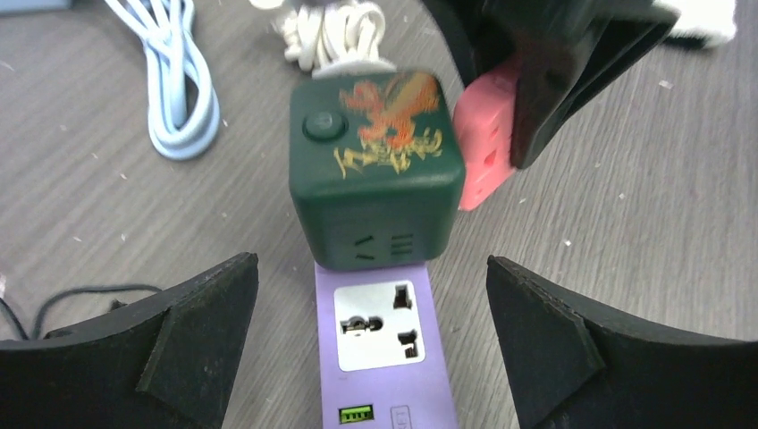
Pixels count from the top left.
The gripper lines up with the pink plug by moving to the right.
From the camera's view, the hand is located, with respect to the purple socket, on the left.
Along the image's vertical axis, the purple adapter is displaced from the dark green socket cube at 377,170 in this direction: down.
